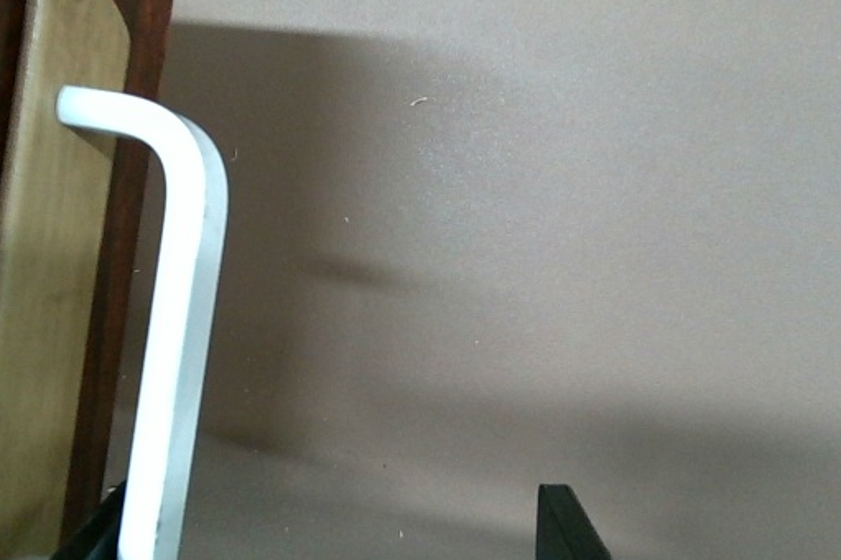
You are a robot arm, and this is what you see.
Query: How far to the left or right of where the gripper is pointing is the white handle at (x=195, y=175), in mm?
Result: Left 23 mm
